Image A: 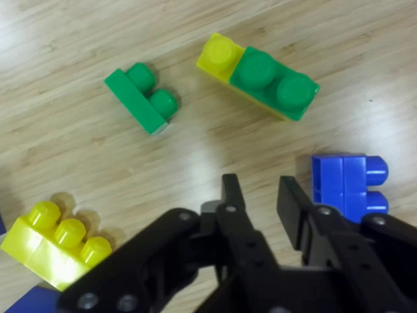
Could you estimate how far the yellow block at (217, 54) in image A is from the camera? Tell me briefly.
That's 0.248 m.
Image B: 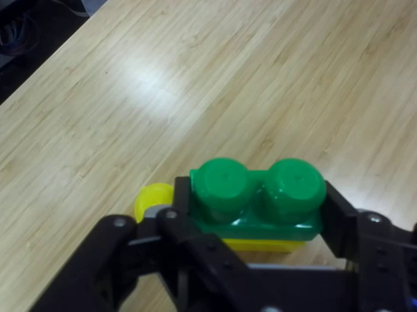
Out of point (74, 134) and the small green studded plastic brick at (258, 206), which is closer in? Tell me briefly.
Looks like the small green studded plastic brick at (258, 206).
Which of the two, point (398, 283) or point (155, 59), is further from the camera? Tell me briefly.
Point (155, 59) sits farther back.
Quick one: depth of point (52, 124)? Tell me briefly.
I'd estimate 0.258 m.
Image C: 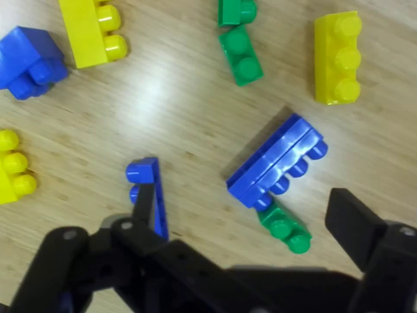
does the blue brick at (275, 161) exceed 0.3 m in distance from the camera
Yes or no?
Yes
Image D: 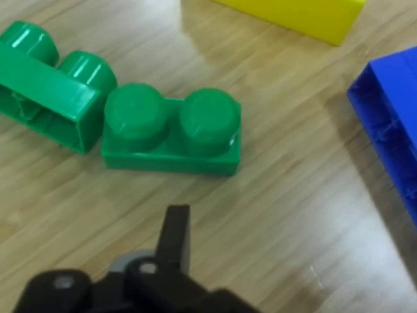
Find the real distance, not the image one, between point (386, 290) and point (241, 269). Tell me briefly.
They're about 0.068 m apart.
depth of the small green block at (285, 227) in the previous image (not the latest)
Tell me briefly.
About 0.396 m from the camera.
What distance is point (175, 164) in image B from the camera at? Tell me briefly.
0.237 m or so.
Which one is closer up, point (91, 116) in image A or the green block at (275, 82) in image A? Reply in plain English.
The green block at (275, 82) in image A, by the look of it.
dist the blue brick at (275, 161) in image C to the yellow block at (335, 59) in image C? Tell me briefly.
Estimated: 0.129 m.
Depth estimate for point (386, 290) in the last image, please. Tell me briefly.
Maybe 0.213 m.
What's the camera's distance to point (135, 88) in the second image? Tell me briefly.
Close to 0.266 m.
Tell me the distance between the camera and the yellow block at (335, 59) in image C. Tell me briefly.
The depth is 0.346 m.
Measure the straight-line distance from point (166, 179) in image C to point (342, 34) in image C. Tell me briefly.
Estimated: 0.268 m.
